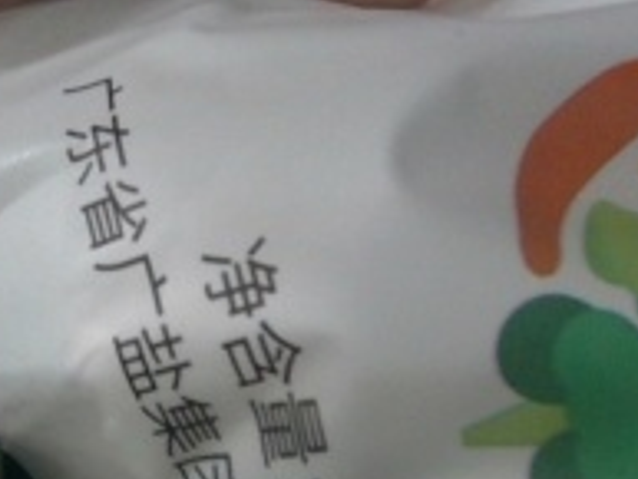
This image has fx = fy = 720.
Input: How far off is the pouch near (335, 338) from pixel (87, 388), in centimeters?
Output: It's about 2.5 centimeters.
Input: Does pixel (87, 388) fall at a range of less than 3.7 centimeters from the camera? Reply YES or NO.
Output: NO
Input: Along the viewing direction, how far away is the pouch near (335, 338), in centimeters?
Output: Maybe 6.4 centimeters.
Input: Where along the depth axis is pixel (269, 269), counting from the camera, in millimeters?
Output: 66 millimeters or so.
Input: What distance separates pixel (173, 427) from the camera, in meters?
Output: Maybe 0.066 meters.
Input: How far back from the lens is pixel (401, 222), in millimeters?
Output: About 65 millimeters.
